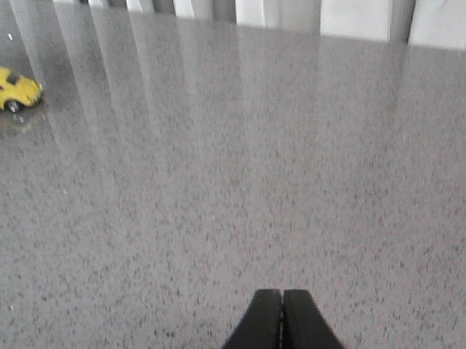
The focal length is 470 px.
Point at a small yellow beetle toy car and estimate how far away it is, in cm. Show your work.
Pixel: (9, 90)
Edges: (7, 109), (12, 71)
Size in the image = √((12 − 7)² + (109 − 71)²) = 38 px
Real size ≈ 4.7 cm
Depth = focal length × real size / size in the image = 470 × 4.7 / 38 = 58.1 cm
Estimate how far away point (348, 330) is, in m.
0.33
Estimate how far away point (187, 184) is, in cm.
44.3
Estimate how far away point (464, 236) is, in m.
0.39
